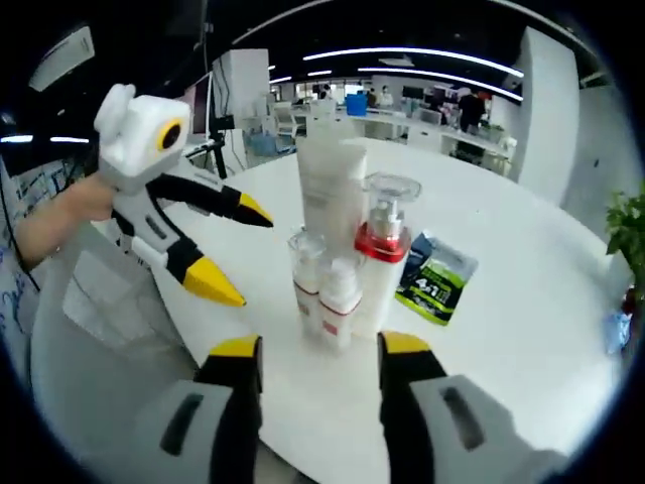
The point at (266,127) — depth? Use a full sentence. -> Looking through the camera, the point at (266,127) is about 341.3 centimetres away.
What distance is the point at (472,268) from the camera at? Use a full sentence. -> From the viewpoint of this photo, the point at (472,268) is 27.4 centimetres away.
Report the depth value at the point at (411,307). Use a full sentence. -> The range from the camera to the point at (411,307) is 23.6 centimetres.
Now find how far the point at (266,127) is from the point at (314,304). Use a full sentence. -> The distance separating the point at (314,304) and the point at (266,127) is roughly 400.6 centimetres.
Which one is more distant from the lens: the point at (314,304) or the point at (215,324)? Use a full sentence. -> Between the point at (314,304) and the point at (215,324), the one lying at greater depth is the point at (215,324).
Estimate the true distance between the point at (411,307) and the point at (194,149). Use a full sentence. -> Taking depth into account, the point at (411,307) and the point at (194,149) are 70.1 centimetres apart.
